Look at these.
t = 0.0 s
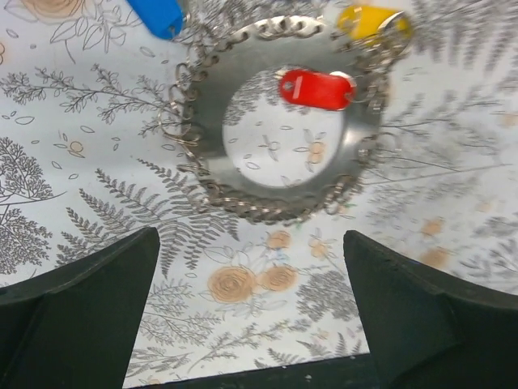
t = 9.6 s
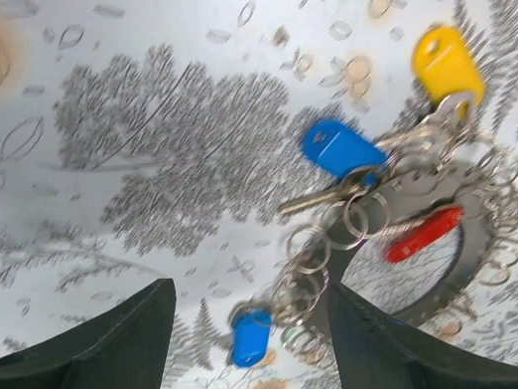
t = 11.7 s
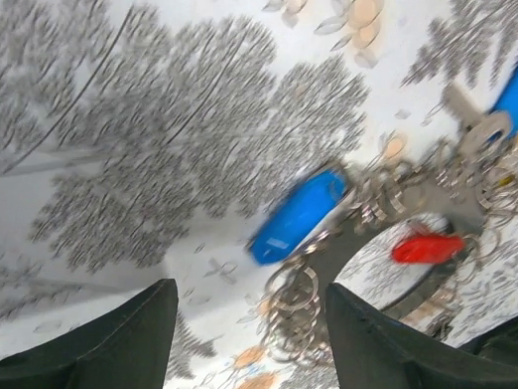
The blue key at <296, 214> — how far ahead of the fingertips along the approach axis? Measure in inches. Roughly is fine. 1 inch
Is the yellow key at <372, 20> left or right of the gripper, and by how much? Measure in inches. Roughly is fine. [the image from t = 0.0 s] 3 inches right
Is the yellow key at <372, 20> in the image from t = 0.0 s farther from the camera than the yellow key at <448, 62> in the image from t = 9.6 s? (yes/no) yes
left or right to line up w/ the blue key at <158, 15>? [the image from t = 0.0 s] left
